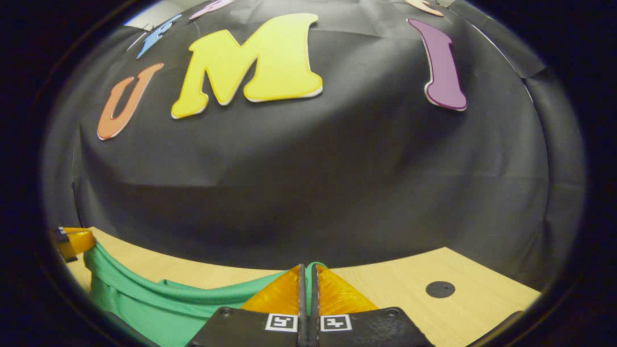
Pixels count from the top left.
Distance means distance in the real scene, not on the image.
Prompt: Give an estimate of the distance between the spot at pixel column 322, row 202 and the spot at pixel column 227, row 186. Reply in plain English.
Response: roughly 181 mm

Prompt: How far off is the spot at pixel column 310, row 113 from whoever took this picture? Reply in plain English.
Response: Somewhere near 301 mm.

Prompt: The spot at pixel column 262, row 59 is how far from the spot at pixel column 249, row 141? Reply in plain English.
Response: Straight line: 206 mm.

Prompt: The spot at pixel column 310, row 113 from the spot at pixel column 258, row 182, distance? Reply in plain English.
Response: It comes to 167 mm.

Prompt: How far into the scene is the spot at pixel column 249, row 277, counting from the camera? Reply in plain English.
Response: About 272 mm.

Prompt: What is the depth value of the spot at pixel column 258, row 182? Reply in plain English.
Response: 318 mm.

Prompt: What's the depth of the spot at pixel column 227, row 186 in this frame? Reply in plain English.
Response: The spot at pixel column 227, row 186 sits about 318 mm away.

